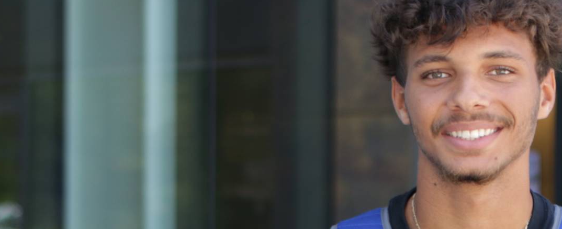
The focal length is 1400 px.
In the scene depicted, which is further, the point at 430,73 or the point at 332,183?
the point at 332,183

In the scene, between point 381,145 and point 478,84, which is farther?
point 381,145

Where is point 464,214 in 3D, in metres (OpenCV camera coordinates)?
(0.27, 0.15, 2.08)

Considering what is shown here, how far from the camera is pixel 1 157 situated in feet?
22.6

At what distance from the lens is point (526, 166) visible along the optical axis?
7.01 ft

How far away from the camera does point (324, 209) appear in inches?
324

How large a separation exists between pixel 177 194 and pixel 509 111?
5.73 meters

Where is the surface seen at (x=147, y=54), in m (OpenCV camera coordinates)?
(-0.71, -0.32, 7.62)

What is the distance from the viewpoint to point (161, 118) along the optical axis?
7644 mm

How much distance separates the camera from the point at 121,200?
7467 millimetres

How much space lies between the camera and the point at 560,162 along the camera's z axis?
25.2ft

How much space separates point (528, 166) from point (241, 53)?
229 inches

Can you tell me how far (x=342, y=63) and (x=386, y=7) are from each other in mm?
6031

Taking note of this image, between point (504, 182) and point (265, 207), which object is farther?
point (265, 207)

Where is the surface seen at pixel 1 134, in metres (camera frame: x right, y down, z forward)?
(-1.35, 0.10, 6.89)

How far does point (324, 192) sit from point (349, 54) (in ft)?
2.68

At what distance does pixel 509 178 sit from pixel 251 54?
5.89 m

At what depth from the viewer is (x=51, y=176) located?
7112 mm

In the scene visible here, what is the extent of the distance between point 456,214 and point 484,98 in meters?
0.19

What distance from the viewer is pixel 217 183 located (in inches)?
306

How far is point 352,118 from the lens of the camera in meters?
8.15
